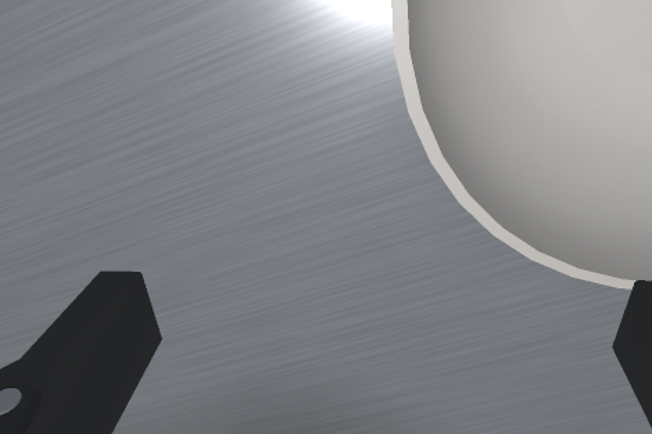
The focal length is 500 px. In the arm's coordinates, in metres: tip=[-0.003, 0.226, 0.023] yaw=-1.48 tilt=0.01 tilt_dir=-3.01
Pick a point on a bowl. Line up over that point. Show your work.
Bowl: pixel (624, 60)
Spot straight below the gripper: (389, 178)
Error right in the picture ≈ 0.066 m
Error up in the picture ≈ 0.041 m
Picture right, in the arm's axes = (cos(yaw), sin(yaw)) = (cos(-1.48), sin(-1.48)) = (0.091, -0.996)
Picture up, in the arm's axes = (-sin(yaw), cos(yaw)) = (0.996, 0.091)
Move = error right · picture right + error up · picture up = 0.066 · (0.091, -0.996) + 0.041 · (0.996, 0.091) = (0.047, -0.062) m
Target = tip + move = (-0.003, 0.226) + (0.047, -0.062) = (0.044, 0.164) m
Distance to move = √(0.047² + (-0.062)²) = 0.078 m
Lined up already (within 0.02 m)? 0.078 ≥ 0.02, so no
